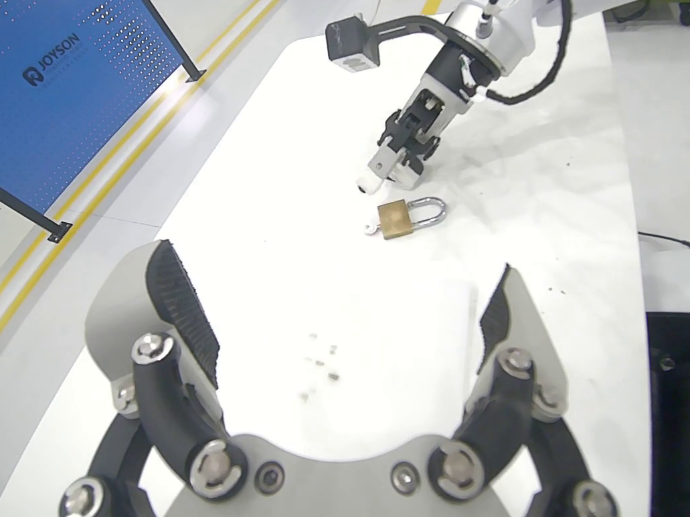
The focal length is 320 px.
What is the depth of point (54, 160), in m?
1.645
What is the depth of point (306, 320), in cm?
33.0
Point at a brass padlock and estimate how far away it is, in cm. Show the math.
Location: (395, 221)
Edge pixels: (367, 226), (446, 205)
Apparent span = sqrt((446 - 367)**2 + (226 - 205)**2) = 82 px
True span ~ 9.1 cm
Depth = focal length * true span / apparent span = 320 * 9.1 / 82 = 35.5 cm
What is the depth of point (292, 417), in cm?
28.1
